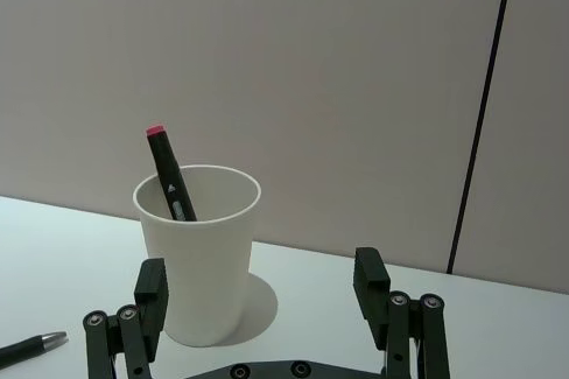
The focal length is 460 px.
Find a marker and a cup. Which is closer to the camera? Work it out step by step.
Marker: pixel (167, 167), depth: about 33.4 cm
Cup: pixel (206, 251), depth: about 28.9 cm
Depths: 28.9 < 33.4
Answer: cup
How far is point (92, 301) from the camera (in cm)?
38.0
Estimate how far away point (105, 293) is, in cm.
38.9
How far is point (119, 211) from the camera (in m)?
0.50
